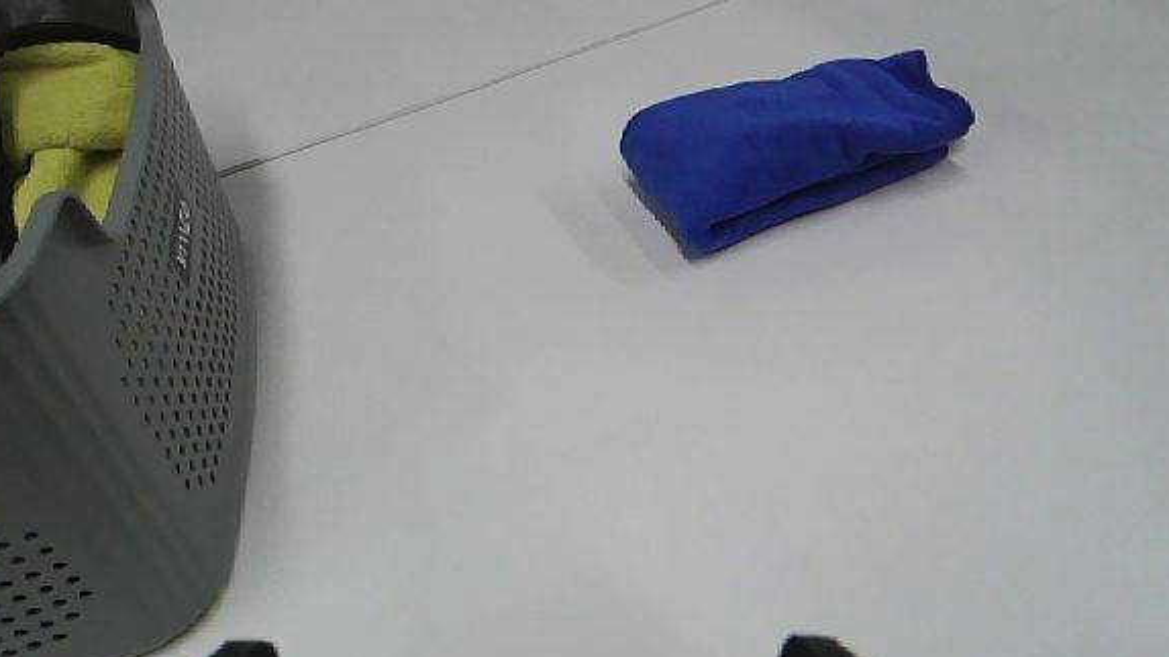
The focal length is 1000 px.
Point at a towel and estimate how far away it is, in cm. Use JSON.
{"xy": [798, 149], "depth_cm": 53.7}
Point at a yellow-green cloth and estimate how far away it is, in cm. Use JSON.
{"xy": [62, 113], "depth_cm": 49.4}
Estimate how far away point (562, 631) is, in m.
0.42
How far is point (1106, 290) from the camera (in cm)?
50.0
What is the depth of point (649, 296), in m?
0.55
